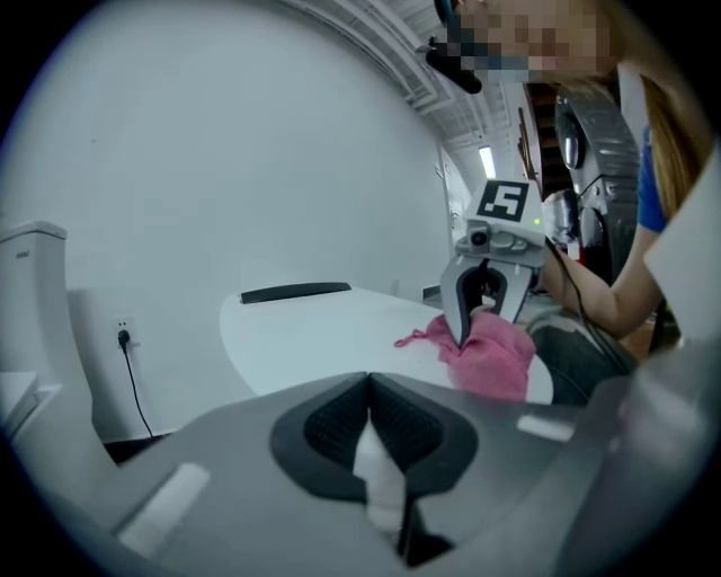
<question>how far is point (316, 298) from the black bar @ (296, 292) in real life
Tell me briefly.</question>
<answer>roughly 5.1 centimetres</answer>
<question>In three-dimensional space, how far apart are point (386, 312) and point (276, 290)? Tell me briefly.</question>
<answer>Just about 25.9 centimetres.</answer>
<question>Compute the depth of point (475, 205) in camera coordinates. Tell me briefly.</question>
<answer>Roughly 16.0 centimetres.</answer>
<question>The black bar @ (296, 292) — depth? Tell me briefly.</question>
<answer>39.3 centimetres, roughly.</answer>
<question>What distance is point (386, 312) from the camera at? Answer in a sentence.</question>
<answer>The depth is 30.5 centimetres.</answer>
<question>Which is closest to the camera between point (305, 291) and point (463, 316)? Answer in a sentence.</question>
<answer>The closer one is point (463, 316).</answer>
